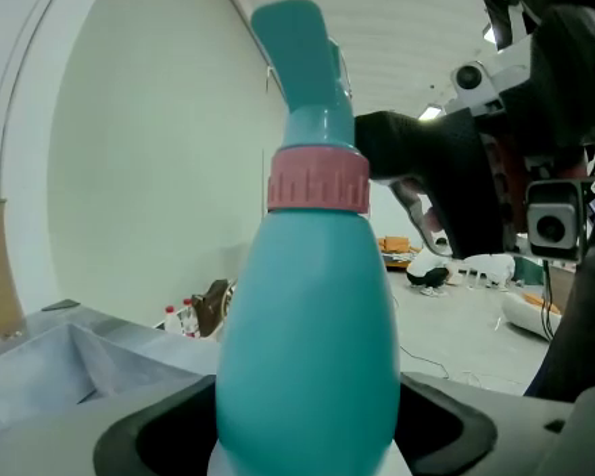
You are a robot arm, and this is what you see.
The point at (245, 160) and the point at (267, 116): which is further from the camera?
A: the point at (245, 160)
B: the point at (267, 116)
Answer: B
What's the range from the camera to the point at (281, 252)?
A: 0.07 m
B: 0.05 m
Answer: A
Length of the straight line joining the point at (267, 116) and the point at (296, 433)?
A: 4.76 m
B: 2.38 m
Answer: B
